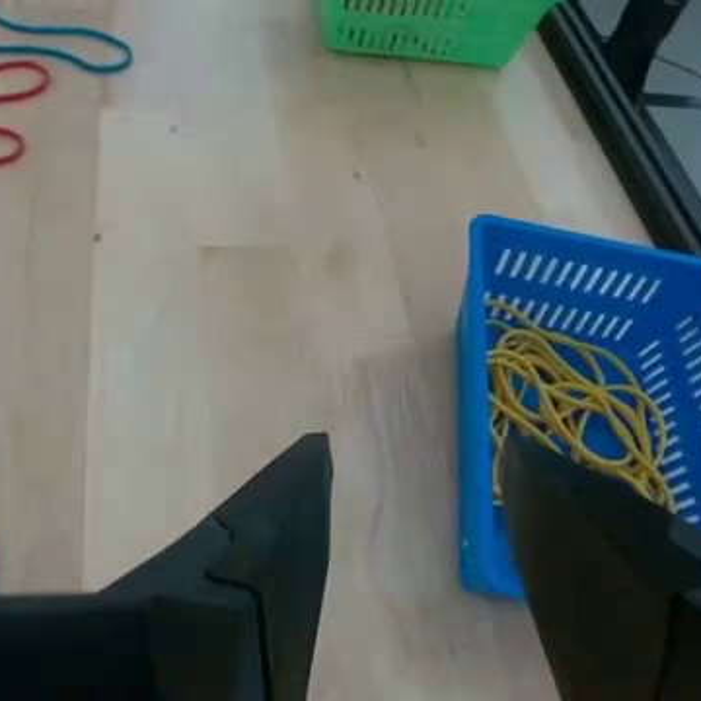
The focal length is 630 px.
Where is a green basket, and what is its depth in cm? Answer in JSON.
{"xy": [437, 30], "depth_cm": 39.2}
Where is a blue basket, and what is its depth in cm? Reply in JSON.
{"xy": [635, 298], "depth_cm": 28.6}
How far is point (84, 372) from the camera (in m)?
0.252
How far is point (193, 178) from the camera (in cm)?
32.0
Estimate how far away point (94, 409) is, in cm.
24.4
